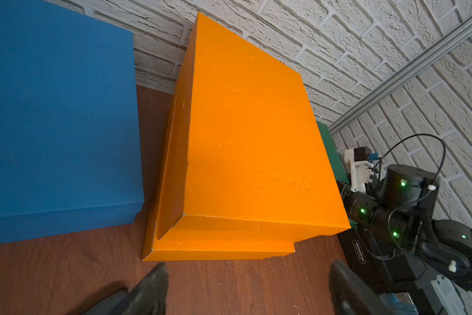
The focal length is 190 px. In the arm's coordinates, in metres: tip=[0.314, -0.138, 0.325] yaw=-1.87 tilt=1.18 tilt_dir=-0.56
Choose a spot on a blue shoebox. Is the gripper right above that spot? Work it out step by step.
Blue shoebox: pixel (59, 154)
Going straight down, the gripper lands at: (163, 291)
Error right in the image ~ -0.154 m
Error up in the image ~ 0.127 m
Image right, in the arm's axes = (cos(yaw), sin(yaw)) = (cos(-1.87), sin(-1.87)) = (-0.295, -0.956)
Image up, in the arm's axes = (-sin(yaw), cos(yaw)) = (0.956, -0.295)
Move = error right * image right + error up * image up = -0.154 * (-0.295, -0.956) + 0.127 * (0.956, -0.295) = (0.167, 0.110) m
New position = tip + move = (0.314, -0.138) + (0.167, 0.110) = (0.481, -0.028) m
Distance to move = sqrt(0.167**2 + 0.110**2) = 0.200 m
Lined up (within 0.02 m)? 0.200 >= 0.02, so no
